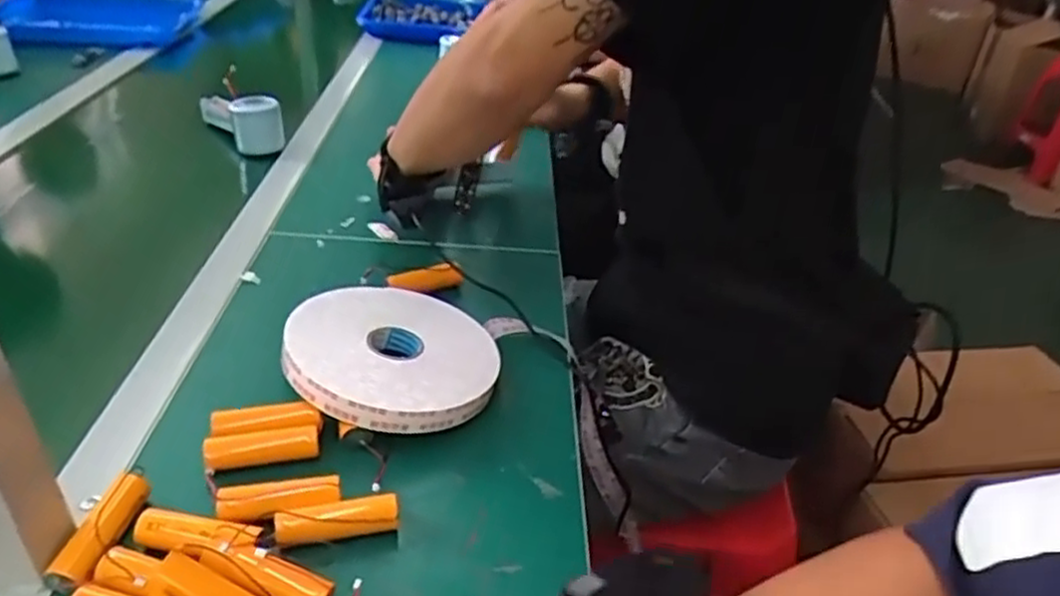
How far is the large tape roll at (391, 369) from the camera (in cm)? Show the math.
Edge pixels: (282, 334), (498, 378)
Real size: about 16.7 cm
Size in the image = sqrt((498 - 282)^2 + (378 - 334)^2) = 220 px
Focal length: about 740 px
Depth = focal length * real size / size in the image = 740 * 16.7 / 220 = 56.2 cm
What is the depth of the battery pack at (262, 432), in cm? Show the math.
Edge pixels: (203, 443), (322, 427)
Real size: about 8.0 cm
Size in the image = sqrt((322 - 203)^2 + (443 - 427)^2) = 120 px
Depth = focal length * real size / size in the image = 740 * 8.0 / 120 = 49.3 cm
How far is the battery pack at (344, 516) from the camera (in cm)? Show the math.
Edge pixels: (274, 531), (399, 509)
Real size: about 7.6 cm
Size in the image = sqrt((399 - 274)^2 + (531 - 509)^2) = 127 px
Depth = focal length * real size / size in the image = 740 * 7.6 / 127 = 44.3 cm
